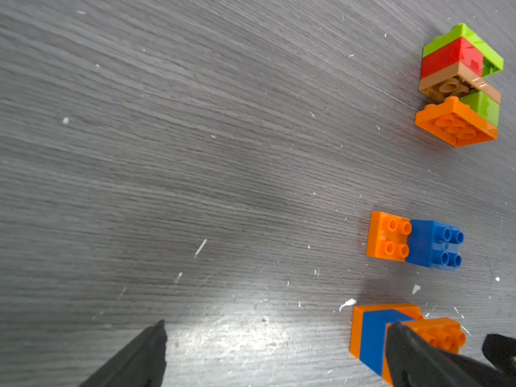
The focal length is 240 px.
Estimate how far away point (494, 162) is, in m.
0.263
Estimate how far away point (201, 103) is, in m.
0.129
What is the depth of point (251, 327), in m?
0.141
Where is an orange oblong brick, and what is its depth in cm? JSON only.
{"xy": [440, 331], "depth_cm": 15.4}
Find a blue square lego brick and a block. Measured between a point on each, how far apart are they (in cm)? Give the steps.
Blue square lego brick: pixel (435, 239), depth ≈ 17.1 cm
Block: pixel (390, 227), depth ≈ 17.7 cm
Gap in the image plane ≈ 3.0 cm
Depth gap = 17.7 - 17.1 = 0.6 cm
Total distance = √(gap in the image plane² + depth gap²) = √(3.0² + 0.6²) = 3.1 cm
